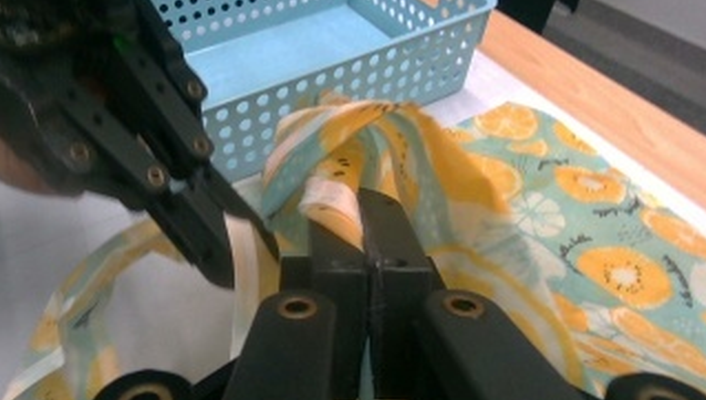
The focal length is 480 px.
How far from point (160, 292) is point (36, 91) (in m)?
0.200

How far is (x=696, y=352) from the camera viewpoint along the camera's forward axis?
0.280 meters

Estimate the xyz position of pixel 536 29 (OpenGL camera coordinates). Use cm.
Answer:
(50.1, 47.0, -137.7)

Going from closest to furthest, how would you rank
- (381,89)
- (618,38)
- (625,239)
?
1. (625,239)
2. (381,89)
3. (618,38)

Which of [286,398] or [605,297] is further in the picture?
[605,297]

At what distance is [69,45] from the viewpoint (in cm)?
14.2

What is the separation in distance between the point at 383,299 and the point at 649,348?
0.865ft

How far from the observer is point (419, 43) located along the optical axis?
14.31 inches

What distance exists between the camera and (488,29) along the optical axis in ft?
1.807

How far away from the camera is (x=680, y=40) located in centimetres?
155.7

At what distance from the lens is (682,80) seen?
5.034ft

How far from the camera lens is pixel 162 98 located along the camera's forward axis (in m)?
0.155

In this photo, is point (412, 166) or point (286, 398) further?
point (412, 166)

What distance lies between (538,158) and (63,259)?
346mm

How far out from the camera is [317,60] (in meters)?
0.470

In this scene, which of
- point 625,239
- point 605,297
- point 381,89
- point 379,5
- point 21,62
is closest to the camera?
point 21,62

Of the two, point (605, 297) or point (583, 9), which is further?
point (583, 9)

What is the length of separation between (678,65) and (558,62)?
1.360 metres

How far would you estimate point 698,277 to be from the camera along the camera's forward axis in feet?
1.009

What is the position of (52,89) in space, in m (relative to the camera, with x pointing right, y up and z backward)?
(-0.086, 0.032, -0.129)

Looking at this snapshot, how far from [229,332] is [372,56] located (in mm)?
211

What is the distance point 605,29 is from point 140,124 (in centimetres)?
189.9

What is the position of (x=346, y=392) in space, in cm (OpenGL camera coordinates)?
(-0.1, -3.2, -7.9)
